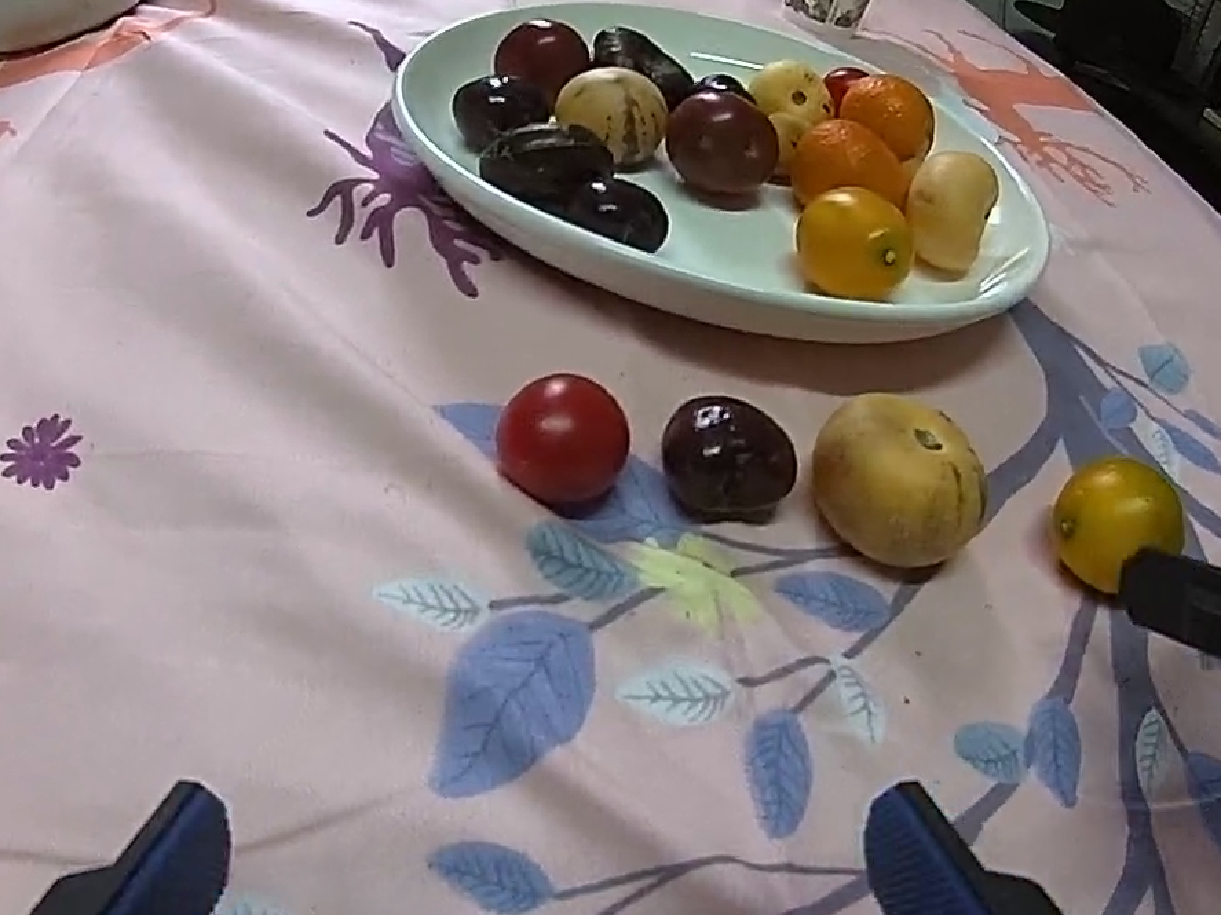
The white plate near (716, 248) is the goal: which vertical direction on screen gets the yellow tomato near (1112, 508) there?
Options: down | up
up

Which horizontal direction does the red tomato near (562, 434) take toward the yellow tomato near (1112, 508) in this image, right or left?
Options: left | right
right

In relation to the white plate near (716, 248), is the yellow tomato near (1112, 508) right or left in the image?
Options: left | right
right

